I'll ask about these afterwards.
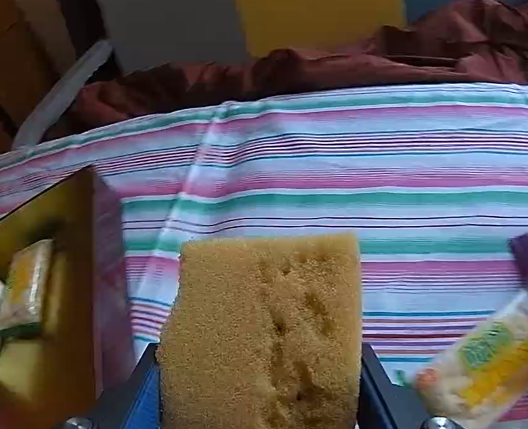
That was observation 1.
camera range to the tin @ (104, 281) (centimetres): 24.2
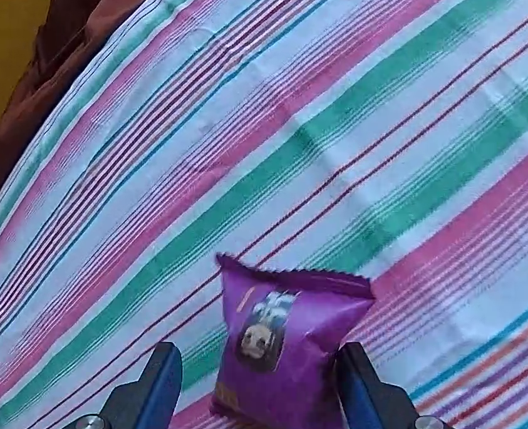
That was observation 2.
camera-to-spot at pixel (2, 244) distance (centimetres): 24.2
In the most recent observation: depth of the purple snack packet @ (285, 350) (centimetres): 9.9
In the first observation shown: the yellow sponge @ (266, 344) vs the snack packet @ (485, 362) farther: snack packet
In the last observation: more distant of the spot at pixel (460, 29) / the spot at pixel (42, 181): spot at pixel (42, 181)
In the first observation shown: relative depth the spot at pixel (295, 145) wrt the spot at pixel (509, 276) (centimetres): 13.4
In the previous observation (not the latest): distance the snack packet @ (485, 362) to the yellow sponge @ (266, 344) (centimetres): 14.4
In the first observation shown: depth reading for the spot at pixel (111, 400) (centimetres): 8.2
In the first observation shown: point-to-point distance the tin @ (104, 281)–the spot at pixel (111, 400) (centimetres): 17.5
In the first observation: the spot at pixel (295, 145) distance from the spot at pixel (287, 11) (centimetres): 61.2
